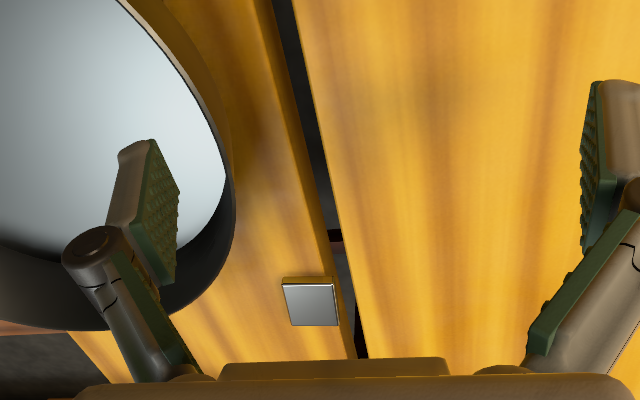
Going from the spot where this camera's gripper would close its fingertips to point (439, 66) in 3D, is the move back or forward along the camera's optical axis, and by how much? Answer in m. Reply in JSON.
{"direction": "forward", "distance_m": 0.051}

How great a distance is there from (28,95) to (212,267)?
0.124 metres

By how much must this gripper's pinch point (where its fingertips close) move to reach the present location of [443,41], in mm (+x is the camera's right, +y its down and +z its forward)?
(40, -49, 44)

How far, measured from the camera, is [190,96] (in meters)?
0.222

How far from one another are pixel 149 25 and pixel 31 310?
0.219 metres

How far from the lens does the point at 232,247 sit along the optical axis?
292 millimetres

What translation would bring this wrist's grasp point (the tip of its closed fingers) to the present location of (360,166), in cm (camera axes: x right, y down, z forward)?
(0.8, 0.2, 8.8)

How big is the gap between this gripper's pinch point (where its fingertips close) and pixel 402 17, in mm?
73

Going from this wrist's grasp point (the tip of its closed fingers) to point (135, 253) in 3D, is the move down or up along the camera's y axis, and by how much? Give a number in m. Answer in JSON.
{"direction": "down", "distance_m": 0.034}

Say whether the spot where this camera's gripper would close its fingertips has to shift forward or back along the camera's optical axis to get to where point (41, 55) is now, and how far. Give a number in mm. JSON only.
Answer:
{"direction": "forward", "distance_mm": 59}

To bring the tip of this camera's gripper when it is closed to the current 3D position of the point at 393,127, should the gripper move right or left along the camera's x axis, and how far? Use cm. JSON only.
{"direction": "right", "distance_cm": 2.3}

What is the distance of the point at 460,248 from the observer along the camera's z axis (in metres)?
0.276

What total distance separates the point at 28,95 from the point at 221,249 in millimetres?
122

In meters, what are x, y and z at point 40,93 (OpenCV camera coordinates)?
(-0.137, -0.052, 0.228)

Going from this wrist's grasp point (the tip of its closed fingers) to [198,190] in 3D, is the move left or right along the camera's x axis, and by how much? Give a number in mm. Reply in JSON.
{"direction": "left", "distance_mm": 81}

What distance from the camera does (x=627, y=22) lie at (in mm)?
189

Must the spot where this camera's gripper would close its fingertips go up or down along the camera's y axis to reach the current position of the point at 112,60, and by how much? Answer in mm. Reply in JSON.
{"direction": "up", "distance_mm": 45}

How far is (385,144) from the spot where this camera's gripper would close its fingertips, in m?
0.081

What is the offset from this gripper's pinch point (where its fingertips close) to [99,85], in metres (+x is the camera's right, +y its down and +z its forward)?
(-0.119, -0.036, 0.066)

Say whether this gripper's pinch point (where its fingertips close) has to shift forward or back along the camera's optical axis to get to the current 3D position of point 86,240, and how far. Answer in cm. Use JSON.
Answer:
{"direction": "back", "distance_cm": 3.8}
